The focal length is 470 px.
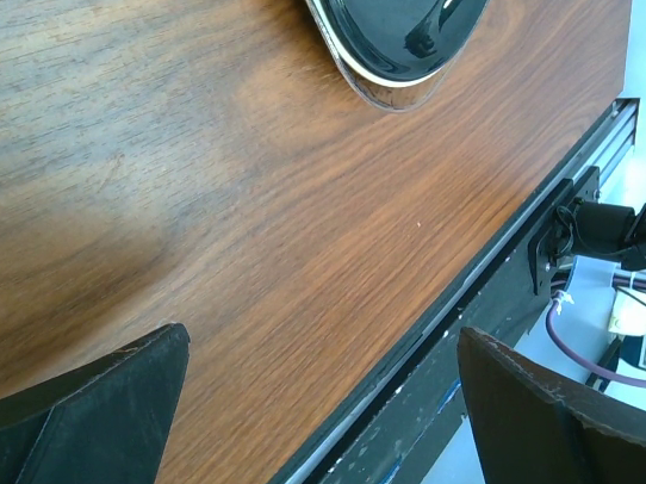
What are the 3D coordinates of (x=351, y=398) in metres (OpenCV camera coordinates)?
(0.018, 0.102, 0.297)

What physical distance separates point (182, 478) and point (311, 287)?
109 mm

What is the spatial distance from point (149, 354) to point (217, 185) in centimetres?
9.2

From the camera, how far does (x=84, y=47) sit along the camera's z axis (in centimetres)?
15.1

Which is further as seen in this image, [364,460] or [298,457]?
[364,460]

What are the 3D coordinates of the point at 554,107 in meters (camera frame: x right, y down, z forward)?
(0.230, -0.133, 0.451)

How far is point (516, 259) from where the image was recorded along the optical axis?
44.6cm

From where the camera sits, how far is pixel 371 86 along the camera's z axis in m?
0.22

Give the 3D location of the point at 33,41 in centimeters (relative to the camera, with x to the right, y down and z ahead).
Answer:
(-8.5, -5.9, 14.1)

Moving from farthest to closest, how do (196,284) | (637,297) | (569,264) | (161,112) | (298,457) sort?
(637,297) → (569,264) → (298,457) → (196,284) → (161,112)

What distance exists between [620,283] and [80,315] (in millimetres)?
878

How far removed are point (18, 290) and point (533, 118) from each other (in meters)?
0.42

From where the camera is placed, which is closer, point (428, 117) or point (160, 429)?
point (160, 429)

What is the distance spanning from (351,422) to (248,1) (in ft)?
0.82

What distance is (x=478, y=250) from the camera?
39.5cm

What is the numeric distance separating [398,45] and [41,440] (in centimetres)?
21.5

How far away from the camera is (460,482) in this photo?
45.6 centimetres

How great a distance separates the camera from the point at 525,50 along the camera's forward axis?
377 millimetres

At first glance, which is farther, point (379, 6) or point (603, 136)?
point (603, 136)

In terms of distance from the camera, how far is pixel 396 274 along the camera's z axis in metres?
0.30

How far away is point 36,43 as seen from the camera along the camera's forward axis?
5.58 inches

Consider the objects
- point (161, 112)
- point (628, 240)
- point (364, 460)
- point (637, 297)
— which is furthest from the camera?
point (637, 297)

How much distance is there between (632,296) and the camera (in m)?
0.78
